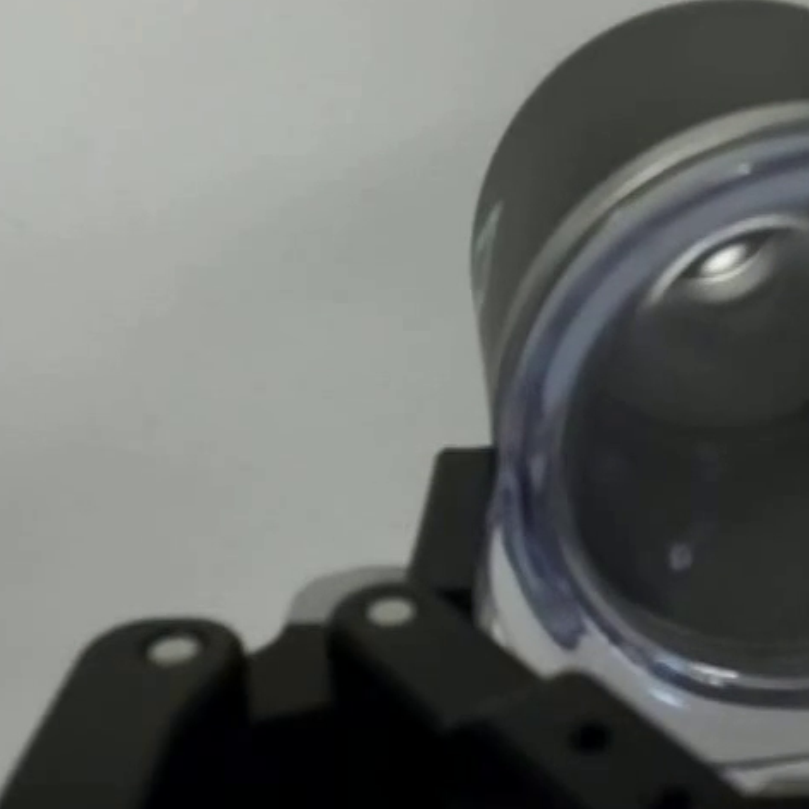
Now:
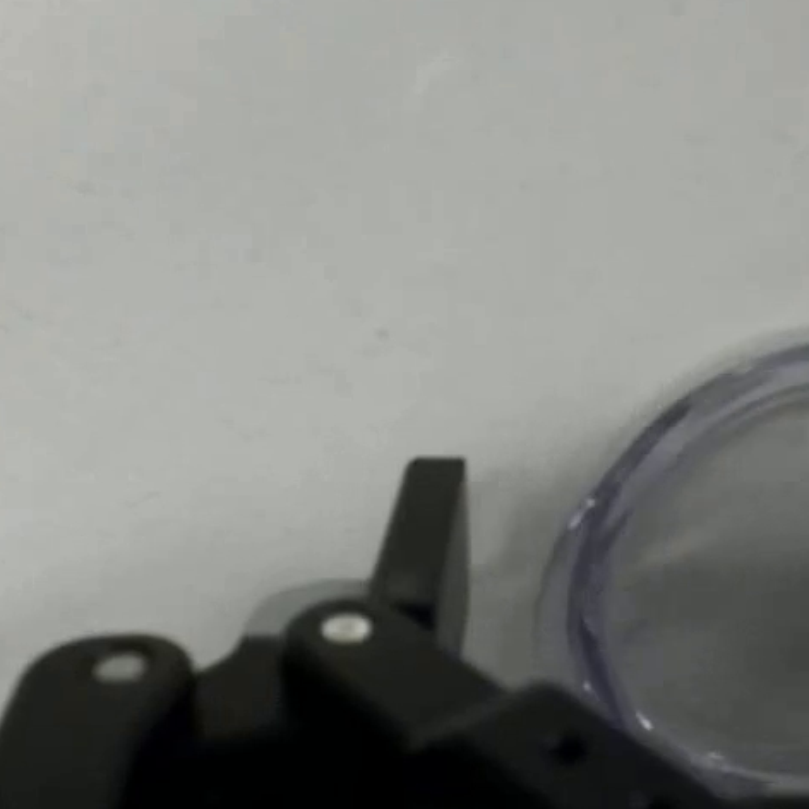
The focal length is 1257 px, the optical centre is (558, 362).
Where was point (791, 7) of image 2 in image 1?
out of view
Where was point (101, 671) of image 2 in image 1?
on the gripper
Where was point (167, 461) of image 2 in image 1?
out of view
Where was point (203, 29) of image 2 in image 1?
out of view
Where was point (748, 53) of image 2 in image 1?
out of view
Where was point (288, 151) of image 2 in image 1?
out of view
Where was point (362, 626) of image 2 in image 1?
on the gripper
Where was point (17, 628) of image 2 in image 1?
out of view
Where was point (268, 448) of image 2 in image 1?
out of view
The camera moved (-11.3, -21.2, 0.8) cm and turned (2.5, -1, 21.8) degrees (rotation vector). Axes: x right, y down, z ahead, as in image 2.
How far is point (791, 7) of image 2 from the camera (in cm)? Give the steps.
Match in image 1: out of view, so can't triangulate
Depth by eye ≈ 16.0 cm
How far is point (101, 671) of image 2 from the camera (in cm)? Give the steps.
Match in image 1: it moves with the camera, so can't triangulate
Depth by eye ≈ 10.6 cm
